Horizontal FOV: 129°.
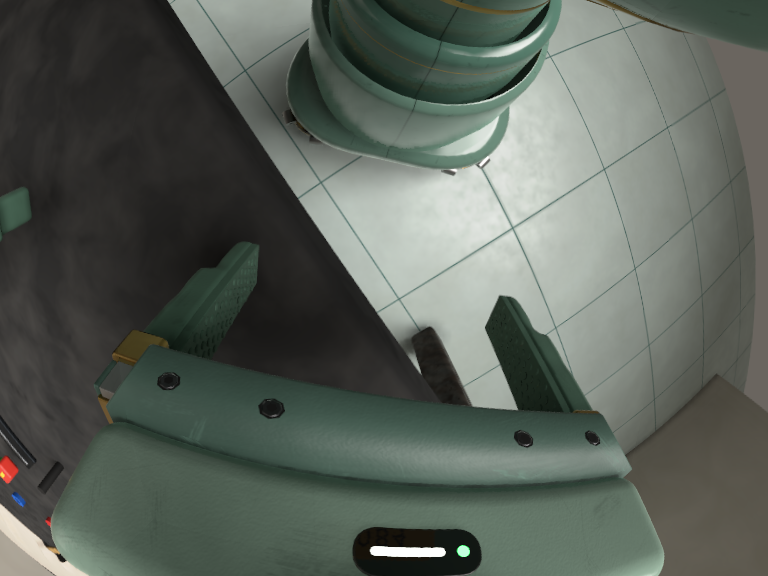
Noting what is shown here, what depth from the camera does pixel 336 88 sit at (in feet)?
1.322

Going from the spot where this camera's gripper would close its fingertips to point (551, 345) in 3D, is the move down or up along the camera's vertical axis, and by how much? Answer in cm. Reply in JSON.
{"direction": "down", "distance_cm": 2.2}

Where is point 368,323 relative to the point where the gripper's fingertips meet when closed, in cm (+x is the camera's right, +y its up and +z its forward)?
(-0.8, -2.2, 6.6)

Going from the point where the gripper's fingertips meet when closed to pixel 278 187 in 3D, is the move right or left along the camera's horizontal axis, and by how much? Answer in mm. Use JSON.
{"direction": "left", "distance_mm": 62}

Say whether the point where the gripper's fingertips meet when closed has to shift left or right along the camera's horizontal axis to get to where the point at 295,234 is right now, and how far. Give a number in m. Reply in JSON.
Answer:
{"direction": "left", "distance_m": 0.049}

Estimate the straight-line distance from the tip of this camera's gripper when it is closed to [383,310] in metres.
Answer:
0.859

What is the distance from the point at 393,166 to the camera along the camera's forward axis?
0.879 meters

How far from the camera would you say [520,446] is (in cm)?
6.0

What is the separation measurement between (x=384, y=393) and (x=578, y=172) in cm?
101.2

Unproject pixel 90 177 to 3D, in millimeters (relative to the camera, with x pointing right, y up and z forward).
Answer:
(-200, 75, 164)

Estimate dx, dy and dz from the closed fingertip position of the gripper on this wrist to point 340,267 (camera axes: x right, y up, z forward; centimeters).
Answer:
(-2.7, 1.4, 7.8)

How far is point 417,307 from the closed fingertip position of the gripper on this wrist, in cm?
86.9

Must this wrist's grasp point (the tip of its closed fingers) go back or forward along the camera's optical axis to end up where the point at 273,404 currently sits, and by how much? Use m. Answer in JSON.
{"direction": "back", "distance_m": 0.096}

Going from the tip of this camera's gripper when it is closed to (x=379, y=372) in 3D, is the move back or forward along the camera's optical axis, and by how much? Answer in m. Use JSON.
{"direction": "forward", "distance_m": 0.070}

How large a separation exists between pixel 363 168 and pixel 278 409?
2.913ft

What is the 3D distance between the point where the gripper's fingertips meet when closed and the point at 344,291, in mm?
61

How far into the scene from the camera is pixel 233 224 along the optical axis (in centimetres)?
18.5

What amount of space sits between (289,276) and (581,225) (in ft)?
3.455

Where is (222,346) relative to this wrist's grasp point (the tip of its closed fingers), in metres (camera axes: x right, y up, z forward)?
(-0.106, -0.039, 0.056)

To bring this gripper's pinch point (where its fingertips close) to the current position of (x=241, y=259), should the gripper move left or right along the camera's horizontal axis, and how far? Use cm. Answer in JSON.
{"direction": "left", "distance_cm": 5.4}
